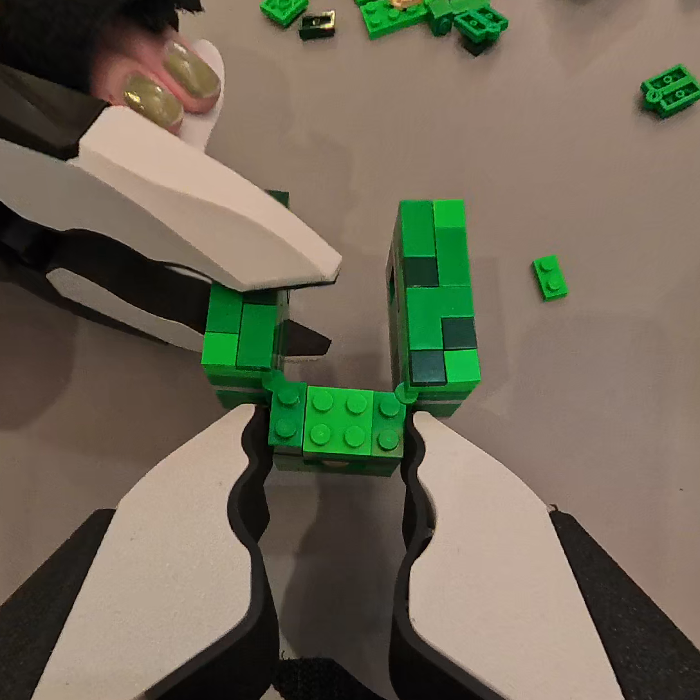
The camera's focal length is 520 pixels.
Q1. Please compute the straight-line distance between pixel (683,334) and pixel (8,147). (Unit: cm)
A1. Roughly 20.2 cm.

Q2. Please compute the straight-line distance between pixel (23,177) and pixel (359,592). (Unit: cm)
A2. Roughly 14.6 cm.

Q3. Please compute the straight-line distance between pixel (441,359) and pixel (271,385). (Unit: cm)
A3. Roughly 4.0 cm.

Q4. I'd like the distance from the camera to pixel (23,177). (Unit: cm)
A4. Roughly 12.1 cm.

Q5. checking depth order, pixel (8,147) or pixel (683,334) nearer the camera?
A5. Pixel (8,147).

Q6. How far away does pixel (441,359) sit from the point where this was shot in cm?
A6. Roughly 12.1 cm.

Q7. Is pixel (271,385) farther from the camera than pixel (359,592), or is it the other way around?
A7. Pixel (359,592).

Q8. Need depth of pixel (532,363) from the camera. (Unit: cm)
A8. Roughly 19.0 cm.

